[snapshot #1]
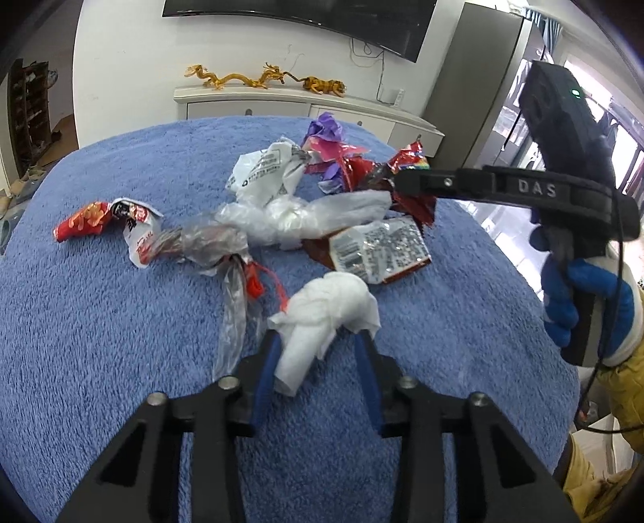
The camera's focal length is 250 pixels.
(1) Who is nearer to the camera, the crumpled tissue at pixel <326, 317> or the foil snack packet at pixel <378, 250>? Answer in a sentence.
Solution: For the crumpled tissue at pixel <326, 317> versus the foil snack packet at pixel <378, 250>, closer to the camera is the crumpled tissue.
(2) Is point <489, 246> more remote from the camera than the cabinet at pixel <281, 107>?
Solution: No
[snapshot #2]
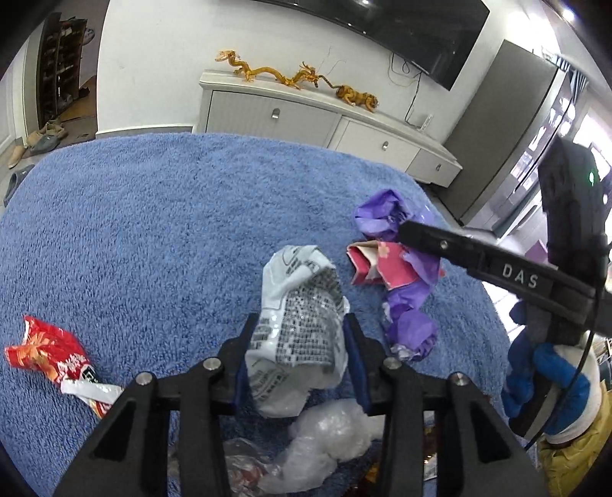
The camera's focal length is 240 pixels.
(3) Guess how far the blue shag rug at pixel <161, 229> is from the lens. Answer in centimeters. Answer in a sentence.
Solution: Looking through the camera, the blue shag rug at pixel <161, 229> is about 14.6 cm away.
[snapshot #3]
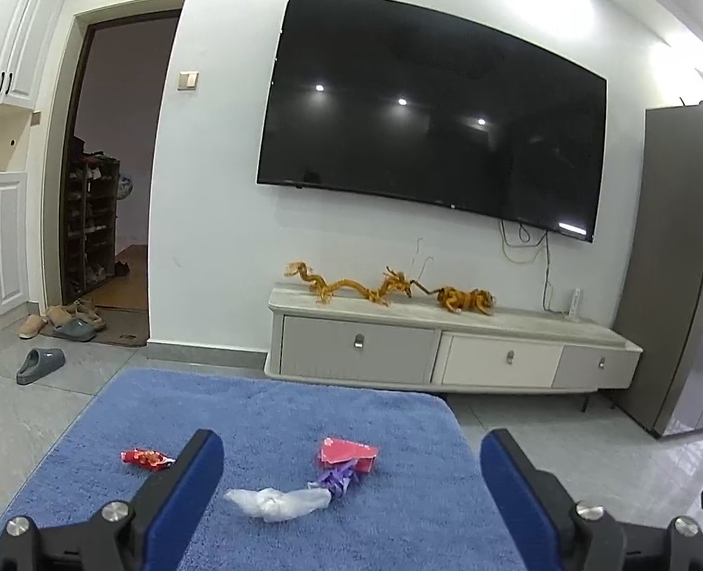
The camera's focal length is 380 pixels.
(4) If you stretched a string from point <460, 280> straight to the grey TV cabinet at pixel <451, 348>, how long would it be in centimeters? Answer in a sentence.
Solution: The direct distance between point <460, 280> and the grey TV cabinet at pixel <451, 348> works out to 37.4 cm.
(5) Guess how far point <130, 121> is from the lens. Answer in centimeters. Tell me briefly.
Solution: Looking through the camera, point <130, 121> is about 246.6 cm away.
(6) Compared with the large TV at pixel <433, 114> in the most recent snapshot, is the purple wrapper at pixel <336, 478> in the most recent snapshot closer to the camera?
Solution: Yes
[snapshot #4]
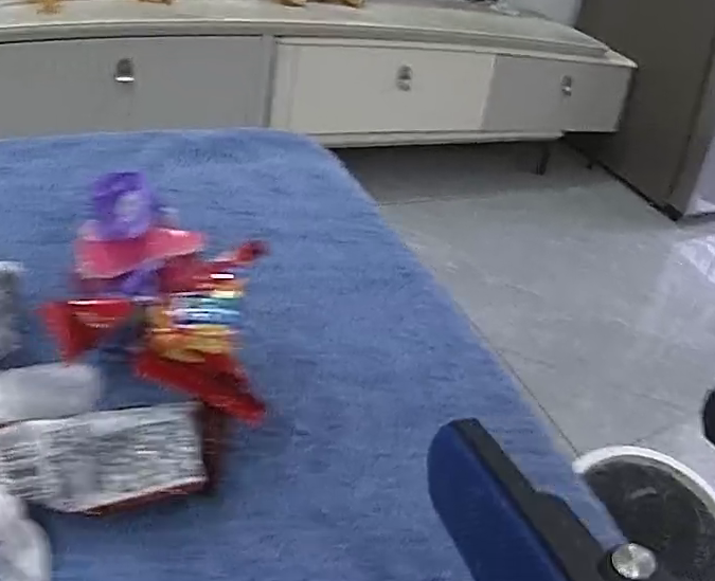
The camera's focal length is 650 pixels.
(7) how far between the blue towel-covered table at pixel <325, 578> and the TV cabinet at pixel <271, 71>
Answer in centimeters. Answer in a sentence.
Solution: As the crow flies, the blue towel-covered table at pixel <325, 578> to the TV cabinet at pixel <271, 71> is 119.7 cm.
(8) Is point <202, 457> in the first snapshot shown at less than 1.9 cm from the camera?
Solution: No
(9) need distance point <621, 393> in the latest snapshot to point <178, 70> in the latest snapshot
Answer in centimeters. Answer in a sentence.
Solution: The straight-line distance between point <621, 393> in the latest snapshot and point <178, 70> in the latest snapshot is 105.1 cm.
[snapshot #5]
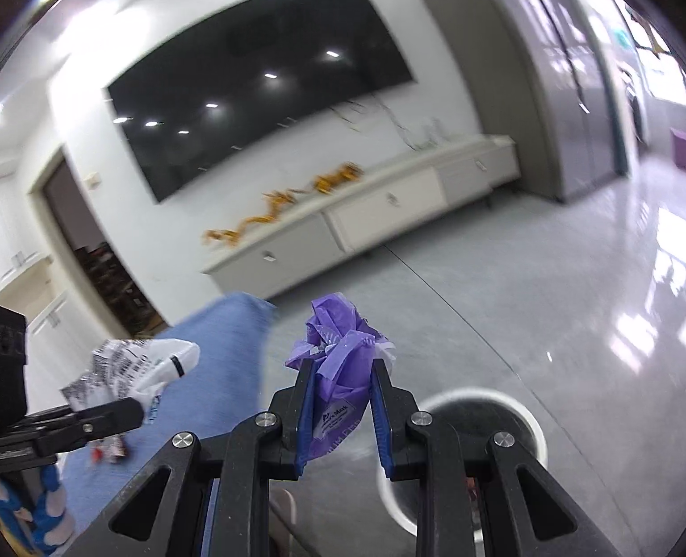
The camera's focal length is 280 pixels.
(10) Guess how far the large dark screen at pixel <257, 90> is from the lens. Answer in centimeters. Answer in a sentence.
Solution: In this image, the depth of the large dark screen at pixel <257, 90> is roughly 109.9 cm.
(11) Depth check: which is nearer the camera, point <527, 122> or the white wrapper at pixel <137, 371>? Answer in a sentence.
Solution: Of point <527, 122> and the white wrapper at pixel <137, 371>, nearest the camera position is the white wrapper at pixel <137, 371>.
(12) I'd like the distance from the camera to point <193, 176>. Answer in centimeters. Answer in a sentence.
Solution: Relative to the camera, point <193, 176> sits at a depth of 120.7 cm.
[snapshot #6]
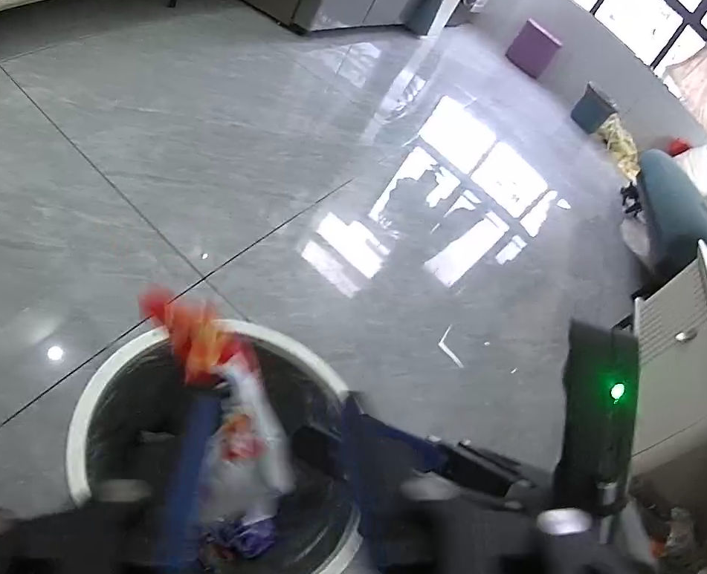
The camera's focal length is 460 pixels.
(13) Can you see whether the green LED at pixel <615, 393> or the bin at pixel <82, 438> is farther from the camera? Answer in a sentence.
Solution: Of the two, the green LED at pixel <615, 393> and the bin at pixel <82, 438>, the farther is the bin.
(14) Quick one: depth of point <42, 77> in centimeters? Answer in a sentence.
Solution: Seen from the camera, point <42, 77> lies at a depth of 79.8 cm.
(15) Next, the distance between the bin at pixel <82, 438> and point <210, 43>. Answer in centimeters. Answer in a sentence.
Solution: The real-world distance between the bin at pixel <82, 438> and point <210, 43> is approximately 126.8 cm.
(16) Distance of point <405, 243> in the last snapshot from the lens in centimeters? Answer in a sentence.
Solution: Point <405, 243> in the last snapshot lies at roughly 102.7 cm from the camera.
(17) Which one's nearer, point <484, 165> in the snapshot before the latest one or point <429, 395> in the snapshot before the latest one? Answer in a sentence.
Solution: Between point <484, 165> in the snapshot before the latest one and point <429, 395> in the snapshot before the latest one, the one more in the foreground is point <429, 395> in the snapshot before the latest one.
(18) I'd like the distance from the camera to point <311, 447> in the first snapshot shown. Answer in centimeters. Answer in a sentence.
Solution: From where the picture was taken, point <311, 447> in the first snapshot shown is about 9.8 cm away.
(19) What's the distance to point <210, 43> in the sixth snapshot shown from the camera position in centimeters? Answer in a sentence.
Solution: Point <210, 43> in the sixth snapshot shown is at a depth of 118.7 cm.
